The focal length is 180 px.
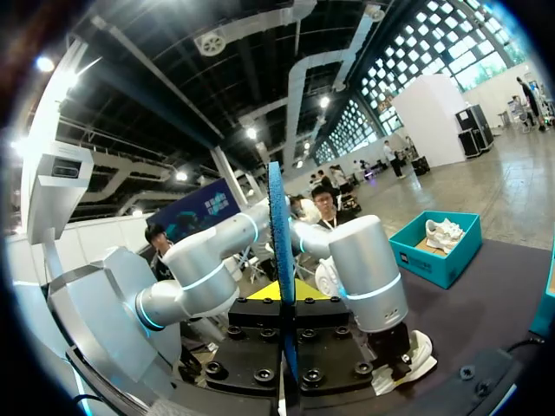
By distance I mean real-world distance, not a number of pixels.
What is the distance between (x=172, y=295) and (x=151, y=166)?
22.988 ft

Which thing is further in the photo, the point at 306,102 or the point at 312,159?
the point at 312,159

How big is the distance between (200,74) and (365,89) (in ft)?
20.547

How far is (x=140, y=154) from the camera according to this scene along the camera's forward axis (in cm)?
439.8

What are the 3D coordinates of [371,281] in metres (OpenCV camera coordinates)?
(0.119, 0.099, 0.234)

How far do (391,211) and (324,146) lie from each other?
479.5 centimetres

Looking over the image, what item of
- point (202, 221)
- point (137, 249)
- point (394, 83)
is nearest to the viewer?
point (202, 221)

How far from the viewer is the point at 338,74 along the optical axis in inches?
193.66

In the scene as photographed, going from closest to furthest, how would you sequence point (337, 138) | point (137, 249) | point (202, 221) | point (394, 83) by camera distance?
point (202, 221) < point (137, 249) < point (394, 83) < point (337, 138)

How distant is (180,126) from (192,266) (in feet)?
17.943

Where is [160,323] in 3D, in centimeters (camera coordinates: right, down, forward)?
(-33.6, 28.9, 32.1)

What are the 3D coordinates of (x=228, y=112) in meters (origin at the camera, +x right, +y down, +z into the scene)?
(-2.109, -3.481, 5.359)

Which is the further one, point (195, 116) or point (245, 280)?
point (195, 116)

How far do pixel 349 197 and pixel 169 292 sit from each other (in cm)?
511.2

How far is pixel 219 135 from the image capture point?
6.157 metres

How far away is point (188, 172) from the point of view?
20.858ft

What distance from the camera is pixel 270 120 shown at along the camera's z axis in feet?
21.925

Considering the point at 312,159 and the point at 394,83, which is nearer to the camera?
the point at 394,83

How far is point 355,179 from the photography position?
22.932ft

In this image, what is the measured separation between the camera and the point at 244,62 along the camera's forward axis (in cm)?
356.4

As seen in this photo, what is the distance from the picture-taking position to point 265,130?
7035 mm

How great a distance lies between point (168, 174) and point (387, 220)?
7.309m

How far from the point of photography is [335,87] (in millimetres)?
5623
